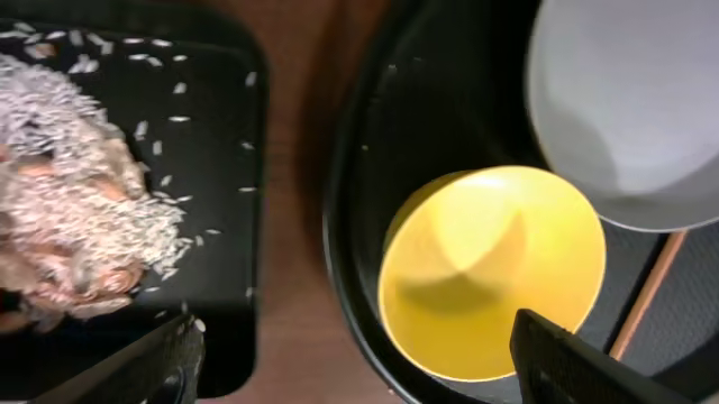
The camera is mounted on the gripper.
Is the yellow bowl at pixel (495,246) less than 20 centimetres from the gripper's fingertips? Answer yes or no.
yes

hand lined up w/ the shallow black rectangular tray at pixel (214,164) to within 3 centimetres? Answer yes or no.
no

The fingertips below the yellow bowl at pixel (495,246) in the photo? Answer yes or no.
yes

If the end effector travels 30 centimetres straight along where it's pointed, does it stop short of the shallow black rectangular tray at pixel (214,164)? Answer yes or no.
no

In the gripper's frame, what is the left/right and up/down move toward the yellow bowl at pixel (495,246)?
right: 8.5 centimetres, down: 5.1 centimetres

